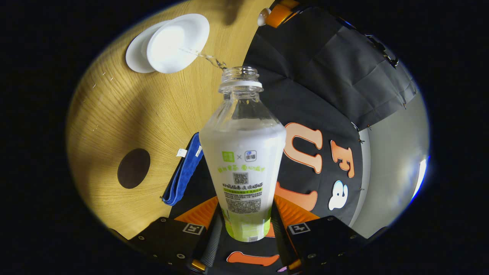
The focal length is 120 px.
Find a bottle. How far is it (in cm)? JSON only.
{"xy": [242, 135], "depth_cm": 6.5}
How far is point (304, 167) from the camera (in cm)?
52.5
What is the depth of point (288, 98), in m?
0.66
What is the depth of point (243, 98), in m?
0.08
